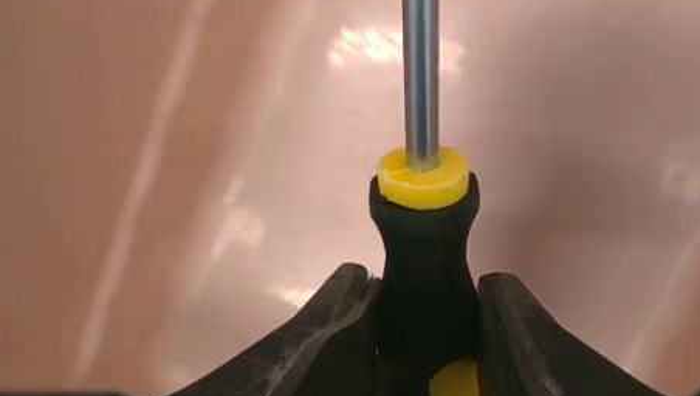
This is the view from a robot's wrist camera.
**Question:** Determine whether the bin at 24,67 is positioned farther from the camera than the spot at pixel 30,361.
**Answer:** No.

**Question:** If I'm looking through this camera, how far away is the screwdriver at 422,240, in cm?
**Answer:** 11.9 centimeters.

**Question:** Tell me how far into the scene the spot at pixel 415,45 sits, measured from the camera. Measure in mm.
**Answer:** 119 millimeters.

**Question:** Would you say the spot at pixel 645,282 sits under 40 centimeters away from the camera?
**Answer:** Yes.

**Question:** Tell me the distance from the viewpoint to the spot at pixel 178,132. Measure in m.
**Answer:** 0.204 meters.

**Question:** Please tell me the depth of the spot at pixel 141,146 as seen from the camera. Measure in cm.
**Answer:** 19.2 centimeters.

